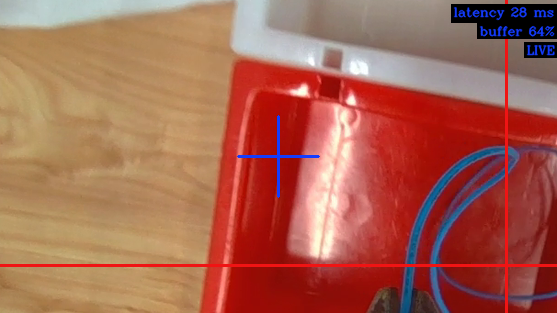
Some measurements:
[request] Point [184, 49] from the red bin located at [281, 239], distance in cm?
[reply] 10.1 cm.
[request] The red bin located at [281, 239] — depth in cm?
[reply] 29.8 cm.
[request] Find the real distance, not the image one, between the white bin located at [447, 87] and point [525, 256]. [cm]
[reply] 12.2 cm.
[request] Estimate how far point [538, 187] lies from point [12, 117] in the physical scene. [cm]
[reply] 25.8 cm.
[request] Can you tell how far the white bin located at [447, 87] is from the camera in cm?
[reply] 20.4 cm.
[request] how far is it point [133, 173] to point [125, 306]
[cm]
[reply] 7.1 cm.
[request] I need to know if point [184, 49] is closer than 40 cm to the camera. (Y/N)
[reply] Y.
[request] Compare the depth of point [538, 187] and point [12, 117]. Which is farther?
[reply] Point [12, 117].
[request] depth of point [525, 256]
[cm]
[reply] 27.8 cm.
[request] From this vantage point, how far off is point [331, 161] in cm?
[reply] 29.2 cm.
